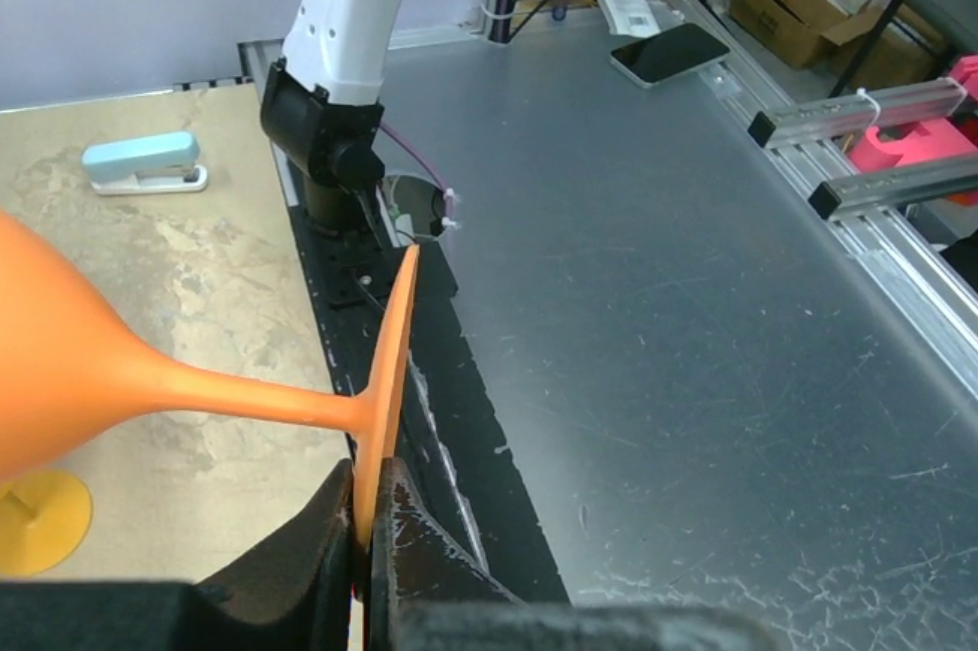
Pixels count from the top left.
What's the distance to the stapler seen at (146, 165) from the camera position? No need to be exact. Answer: It's about 23 inches away.
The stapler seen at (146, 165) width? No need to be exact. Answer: Something like 2 inches.
